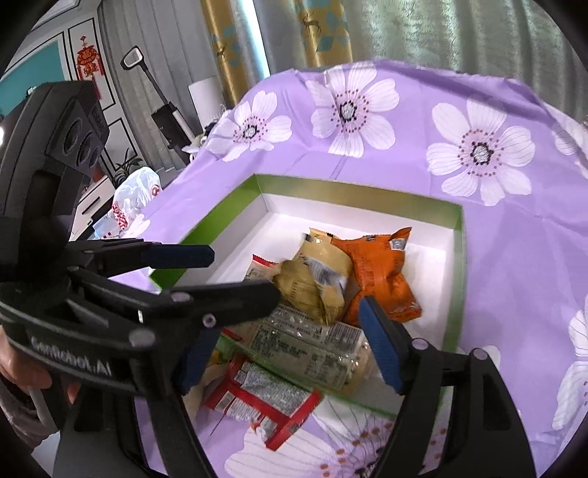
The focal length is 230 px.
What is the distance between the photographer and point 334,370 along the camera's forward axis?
15.1 cm

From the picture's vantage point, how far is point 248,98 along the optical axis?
1.860ft

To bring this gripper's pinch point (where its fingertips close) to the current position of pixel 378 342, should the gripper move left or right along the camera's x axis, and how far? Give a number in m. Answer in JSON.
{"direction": "right", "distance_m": 0.033}

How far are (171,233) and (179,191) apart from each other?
0.161 m

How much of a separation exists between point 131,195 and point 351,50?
3.369 ft

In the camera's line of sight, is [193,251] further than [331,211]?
No

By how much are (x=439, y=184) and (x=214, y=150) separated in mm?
530

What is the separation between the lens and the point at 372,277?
0.168 meters

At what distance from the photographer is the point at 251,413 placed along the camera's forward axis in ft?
0.445

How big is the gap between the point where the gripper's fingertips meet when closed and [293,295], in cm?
3.2

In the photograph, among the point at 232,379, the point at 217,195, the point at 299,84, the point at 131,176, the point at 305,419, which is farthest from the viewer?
the point at 131,176

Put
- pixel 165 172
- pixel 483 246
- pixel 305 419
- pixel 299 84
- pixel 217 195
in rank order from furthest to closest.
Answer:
pixel 165 172 → pixel 299 84 → pixel 217 195 → pixel 483 246 → pixel 305 419

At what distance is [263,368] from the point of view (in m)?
0.172

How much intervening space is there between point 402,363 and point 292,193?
0.842 feet

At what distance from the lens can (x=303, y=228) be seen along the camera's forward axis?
0.304 meters

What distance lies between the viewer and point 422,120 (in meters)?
0.346

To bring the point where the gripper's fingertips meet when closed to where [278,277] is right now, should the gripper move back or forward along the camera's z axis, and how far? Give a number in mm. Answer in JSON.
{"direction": "forward", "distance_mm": 29}

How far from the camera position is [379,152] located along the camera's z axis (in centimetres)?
43.1

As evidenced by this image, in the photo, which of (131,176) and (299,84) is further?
(131,176)

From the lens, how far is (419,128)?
0.355 m

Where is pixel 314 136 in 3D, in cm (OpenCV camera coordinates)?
(4.6, -25.5, 51.2)

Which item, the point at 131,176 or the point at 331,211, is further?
the point at 131,176

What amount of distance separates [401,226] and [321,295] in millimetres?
141

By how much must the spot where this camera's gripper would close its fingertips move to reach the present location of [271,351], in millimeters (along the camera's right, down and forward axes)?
(-21, 53, 37)

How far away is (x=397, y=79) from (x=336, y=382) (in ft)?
1.677

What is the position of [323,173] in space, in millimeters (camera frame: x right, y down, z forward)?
(51, -121, 396)

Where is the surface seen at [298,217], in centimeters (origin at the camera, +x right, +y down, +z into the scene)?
(0.4, -3.2, 32.0)
